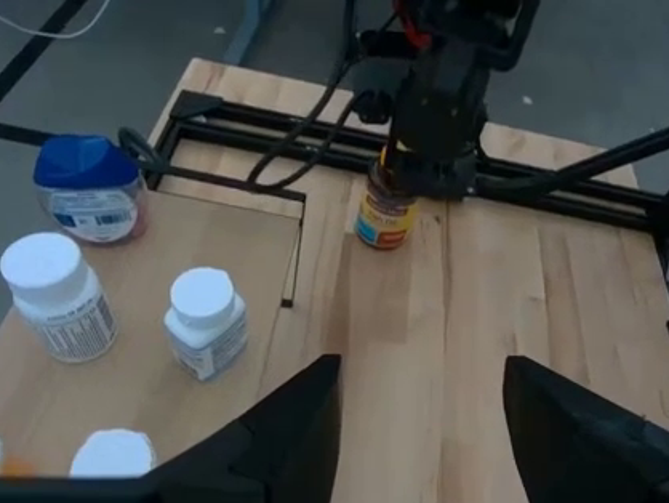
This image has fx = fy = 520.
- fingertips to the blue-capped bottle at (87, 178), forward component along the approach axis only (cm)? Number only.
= 28.2
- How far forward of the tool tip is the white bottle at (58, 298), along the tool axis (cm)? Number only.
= 20.0
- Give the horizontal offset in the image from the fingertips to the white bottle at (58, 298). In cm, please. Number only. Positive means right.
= -21.2
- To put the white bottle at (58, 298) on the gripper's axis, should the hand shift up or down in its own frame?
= down
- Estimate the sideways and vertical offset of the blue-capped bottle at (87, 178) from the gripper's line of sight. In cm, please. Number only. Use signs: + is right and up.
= (-22.7, 0.6)
